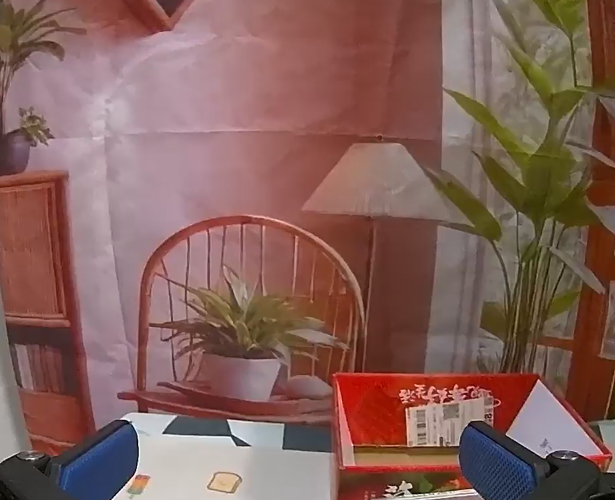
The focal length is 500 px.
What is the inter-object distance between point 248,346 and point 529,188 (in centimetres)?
55.8

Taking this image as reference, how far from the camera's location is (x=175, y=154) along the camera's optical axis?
0.813 metres

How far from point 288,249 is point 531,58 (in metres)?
0.530

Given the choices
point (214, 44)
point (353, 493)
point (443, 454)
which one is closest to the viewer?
point (353, 493)

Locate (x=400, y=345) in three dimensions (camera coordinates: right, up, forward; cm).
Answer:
(16.3, -16.4, 84.5)

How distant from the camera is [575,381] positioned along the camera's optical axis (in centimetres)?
81.7

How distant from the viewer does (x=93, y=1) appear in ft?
2.536

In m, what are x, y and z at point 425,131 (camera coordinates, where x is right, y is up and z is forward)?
(0.189, 0.193, 0.776)

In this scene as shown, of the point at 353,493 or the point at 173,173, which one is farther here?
the point at 173,173

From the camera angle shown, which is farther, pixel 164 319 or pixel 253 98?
pixel 164 319

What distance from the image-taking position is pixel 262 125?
795mm

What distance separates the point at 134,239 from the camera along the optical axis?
842mm

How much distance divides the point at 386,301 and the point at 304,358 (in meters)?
0.175

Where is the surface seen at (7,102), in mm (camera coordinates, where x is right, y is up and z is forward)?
(-574, 303, 816)

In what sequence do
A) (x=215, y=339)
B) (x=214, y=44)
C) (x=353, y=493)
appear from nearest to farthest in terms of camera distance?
1. (x=353, y=493)
2. (x=214, y=44)
3. (x=215, y=339)

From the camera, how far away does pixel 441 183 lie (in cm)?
78.9

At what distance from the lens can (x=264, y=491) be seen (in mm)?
584

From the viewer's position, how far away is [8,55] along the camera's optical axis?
2.623 ft

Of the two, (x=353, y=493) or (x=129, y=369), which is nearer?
(x=353, y=493)

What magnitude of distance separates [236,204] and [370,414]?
1.301 feet

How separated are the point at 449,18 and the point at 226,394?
76.6cm

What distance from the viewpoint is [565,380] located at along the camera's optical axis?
2.685 feet

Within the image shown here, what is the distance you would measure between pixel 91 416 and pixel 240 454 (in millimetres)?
421
